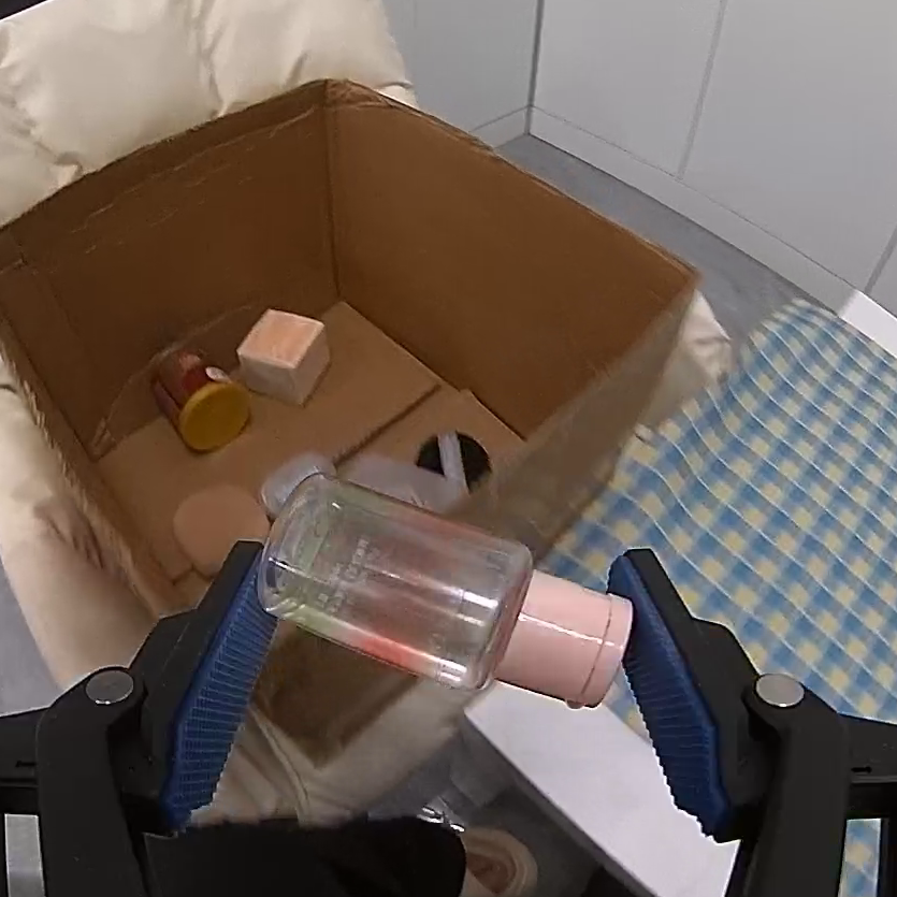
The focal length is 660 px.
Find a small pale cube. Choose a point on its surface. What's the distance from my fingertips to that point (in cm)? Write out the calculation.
Where the fingertips would meet: pixel (443, 571), depth ~ 12.9 cm
Small pale cube: pixel (281, 357), depth ~ 47.7 cm
Forward = object depth - fingertip depth = 47.7 - 12.9 = 34.8 cm
Right of the fingertips ~ -11.6 cm
Down from the fingertips ~ -6.0 cm
Straight-line distance = sqrt(forward**2 + right**2 + down**2) = sqrt(34.8**2 + (-11.6)**2 + (-6.0)**2) = 37.2 cm
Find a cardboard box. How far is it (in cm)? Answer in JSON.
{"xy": [454, 274], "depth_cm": 44.5}
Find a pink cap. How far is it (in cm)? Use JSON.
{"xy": [568, 638], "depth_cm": 9.4}
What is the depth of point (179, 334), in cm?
47.9
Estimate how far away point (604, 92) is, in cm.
133.2
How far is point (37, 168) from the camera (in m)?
0.428
